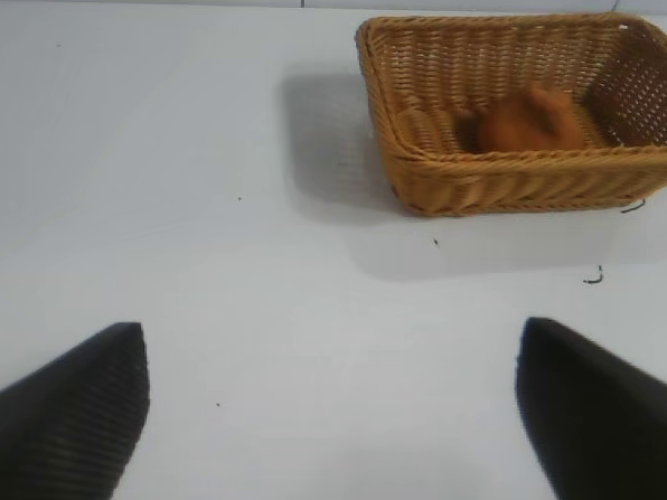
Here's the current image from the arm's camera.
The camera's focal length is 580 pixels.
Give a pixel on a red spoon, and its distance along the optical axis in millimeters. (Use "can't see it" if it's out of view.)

can't see it

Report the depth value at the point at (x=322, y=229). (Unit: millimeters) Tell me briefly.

Seen from the camera, the point at (x=322, y=229) lies at a depth of 465mm.

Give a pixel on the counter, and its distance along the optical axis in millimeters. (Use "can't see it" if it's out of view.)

(x=199, y=210), 469mm

